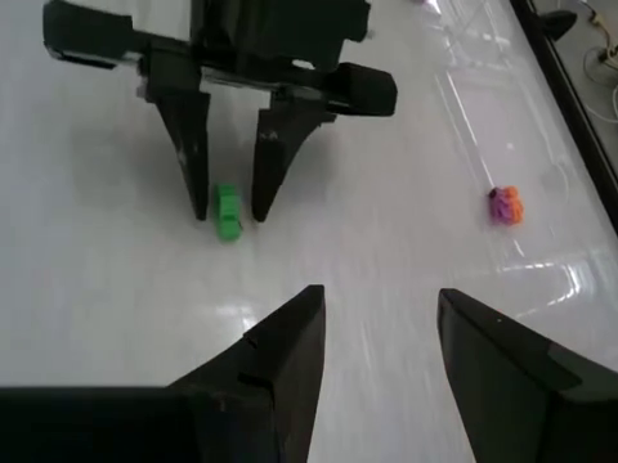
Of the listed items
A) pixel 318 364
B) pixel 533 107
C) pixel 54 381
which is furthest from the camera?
pixel 533 107

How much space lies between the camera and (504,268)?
32.7cm

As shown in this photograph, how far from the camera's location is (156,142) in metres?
0.260

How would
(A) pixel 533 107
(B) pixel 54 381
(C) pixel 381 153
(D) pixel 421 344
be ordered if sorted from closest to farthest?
1. (B) pixel 54 381
2. (D) pixel 421 344
3. (C) pixel 381 153
4. (A) pixel 533 107

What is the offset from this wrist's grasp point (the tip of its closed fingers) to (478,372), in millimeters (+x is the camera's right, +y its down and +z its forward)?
(12, 8, -31)

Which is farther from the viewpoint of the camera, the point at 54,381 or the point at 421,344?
the point at 421,344

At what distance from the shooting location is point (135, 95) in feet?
0.885

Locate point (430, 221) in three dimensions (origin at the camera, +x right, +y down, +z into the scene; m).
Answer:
(0.095, -0.008, 0.318)

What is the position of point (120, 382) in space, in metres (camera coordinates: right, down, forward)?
(-0.083, 0.067, 0.192)

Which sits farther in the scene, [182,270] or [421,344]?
[421,344]

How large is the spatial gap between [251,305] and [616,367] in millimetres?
311

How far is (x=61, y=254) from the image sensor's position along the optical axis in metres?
0.209

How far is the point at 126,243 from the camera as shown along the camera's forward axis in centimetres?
22.3

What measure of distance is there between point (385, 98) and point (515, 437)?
0.752ft

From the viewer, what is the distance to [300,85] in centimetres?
24.4

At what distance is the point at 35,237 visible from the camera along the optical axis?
0.208 metres

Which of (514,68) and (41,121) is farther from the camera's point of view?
(514,68)

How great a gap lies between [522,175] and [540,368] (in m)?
0.389

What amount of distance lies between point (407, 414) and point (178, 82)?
0.712ft

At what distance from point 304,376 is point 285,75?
0.646ft

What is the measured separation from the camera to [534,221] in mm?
373

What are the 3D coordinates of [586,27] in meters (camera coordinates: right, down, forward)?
(1.965, -1.450, 2.772)

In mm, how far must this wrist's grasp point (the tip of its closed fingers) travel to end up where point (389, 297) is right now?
167

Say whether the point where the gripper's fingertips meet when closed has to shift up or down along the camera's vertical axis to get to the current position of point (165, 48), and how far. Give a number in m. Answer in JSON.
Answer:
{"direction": "up", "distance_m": 0.108}

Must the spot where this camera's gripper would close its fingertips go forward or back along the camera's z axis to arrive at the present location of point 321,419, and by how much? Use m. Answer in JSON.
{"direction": "forward", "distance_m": 0.109}

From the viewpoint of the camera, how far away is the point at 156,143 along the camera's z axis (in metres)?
0.259

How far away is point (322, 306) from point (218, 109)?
229 millimetres
